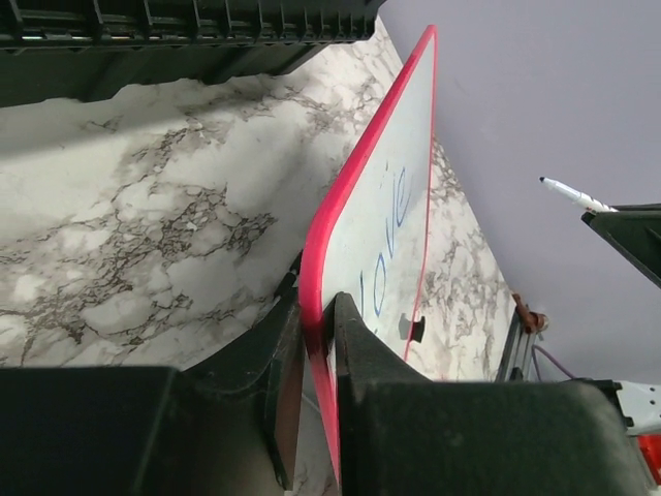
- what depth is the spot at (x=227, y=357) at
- 8.7 centimetres
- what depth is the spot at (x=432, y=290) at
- 57.3 centimetres
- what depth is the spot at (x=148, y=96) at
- 30.6 centimetres
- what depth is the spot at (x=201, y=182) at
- 32.0 centimetres
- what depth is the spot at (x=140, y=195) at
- 27.6 centimetres
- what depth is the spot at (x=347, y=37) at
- 35.6 centimetres
